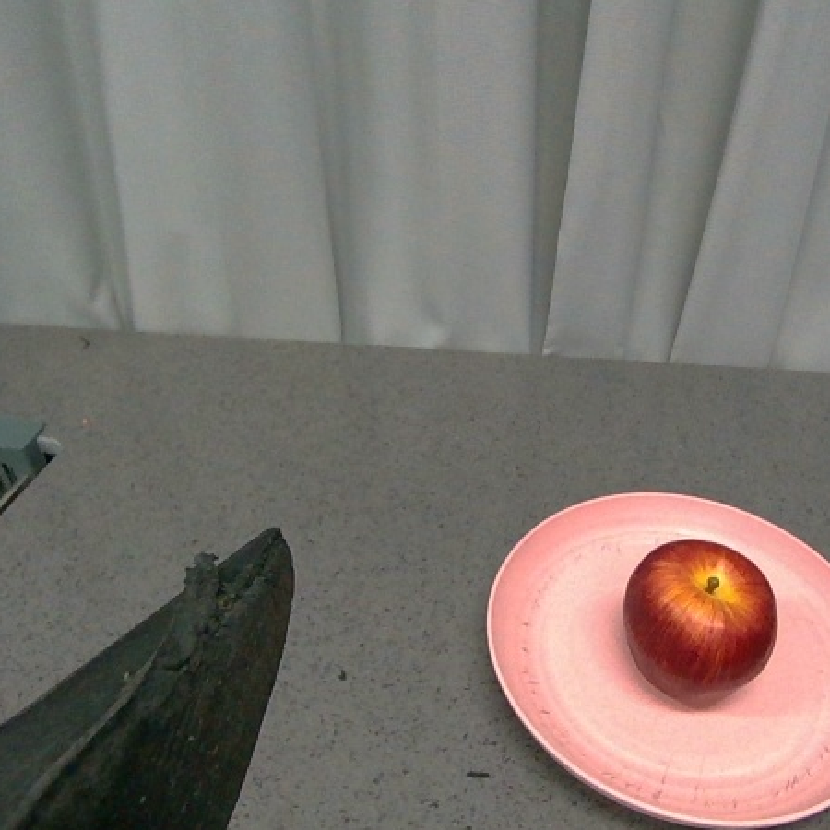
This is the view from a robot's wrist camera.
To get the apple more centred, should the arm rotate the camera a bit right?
yes
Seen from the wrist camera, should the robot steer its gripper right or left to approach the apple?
right
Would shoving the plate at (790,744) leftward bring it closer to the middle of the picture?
yes
